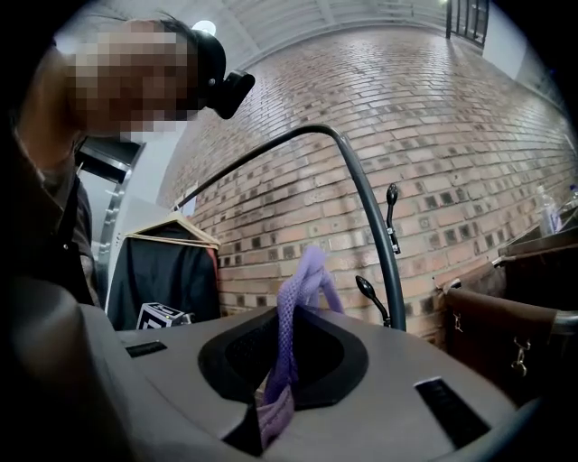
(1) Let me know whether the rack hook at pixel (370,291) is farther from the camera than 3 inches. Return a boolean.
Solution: true
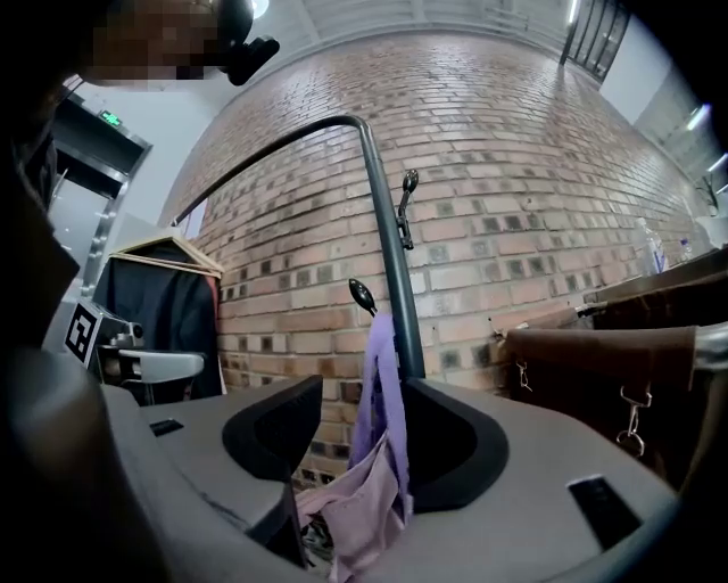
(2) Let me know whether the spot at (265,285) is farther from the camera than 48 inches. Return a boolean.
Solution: false
